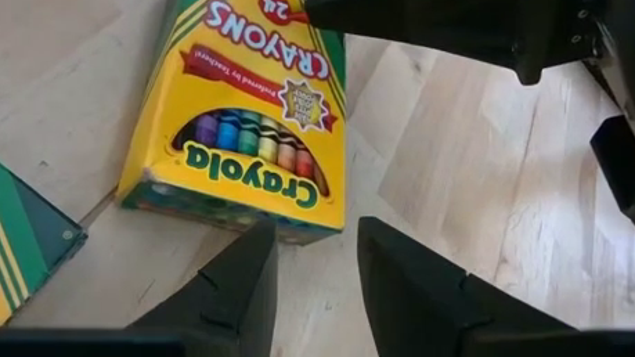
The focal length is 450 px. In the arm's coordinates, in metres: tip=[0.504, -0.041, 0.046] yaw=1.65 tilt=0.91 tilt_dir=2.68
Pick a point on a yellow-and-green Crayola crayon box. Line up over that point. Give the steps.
Yellow-and-green Crayola crayon box: pixel (235, 159)
Going straight down, the gripper lands at: (215, 266)
Offset right in the picture ≈ -0.007 m (measured in the arm's xy plane; from this camera angle, the point appears right of the landing spot)
Offset up in the picture ≈ 0.030 m
Picture right, in the arm's axes = (cos(yaw), sin(yaw)) = (cos(1.65), sin(1.65)) = (-0.079, 0.997)
Picture up, in the arm's axes = (-sin(yaw), cos(yaw)) = (-0.997, -0.079)
Move = offset right · picture right + offset up · picture up = -0.007 · (-0.079, 0.997) + 0.030 · (-0.997, -0.079) = (-0.029, -0.009) m
New position = tip + move = (0.504, -0.041) + (-0.029, -0.009) = (0.475, -0.050) m
Length of the move = √((-0.029)² + (-0.009)²) = 0.030 m
Already lined up (within 0.02 m)? 0.030 ≥ 0.02, so no
